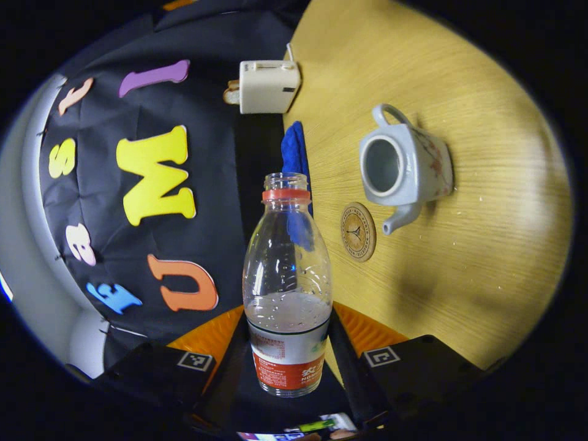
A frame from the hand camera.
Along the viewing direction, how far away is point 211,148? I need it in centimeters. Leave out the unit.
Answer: 52.3
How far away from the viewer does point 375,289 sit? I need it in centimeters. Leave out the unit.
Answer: 19.2
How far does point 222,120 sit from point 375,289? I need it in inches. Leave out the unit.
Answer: 24.9
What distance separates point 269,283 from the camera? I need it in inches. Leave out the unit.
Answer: 3.8
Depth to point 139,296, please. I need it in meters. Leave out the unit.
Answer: 0.588
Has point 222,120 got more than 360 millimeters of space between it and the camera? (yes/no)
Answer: Yes.
